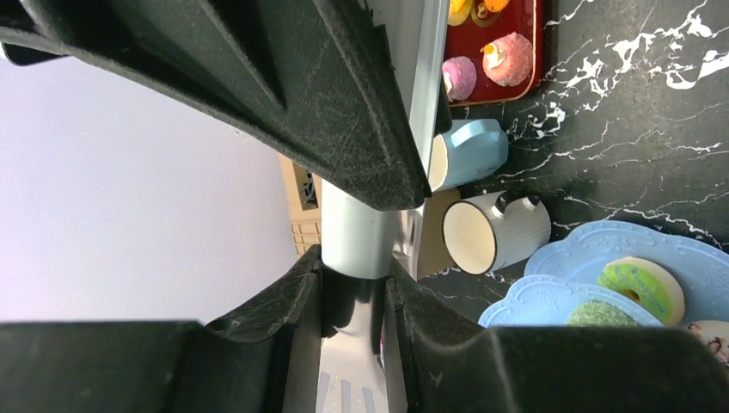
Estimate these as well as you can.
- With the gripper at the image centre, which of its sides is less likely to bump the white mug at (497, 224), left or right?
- Left
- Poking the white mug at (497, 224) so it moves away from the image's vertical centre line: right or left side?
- Left
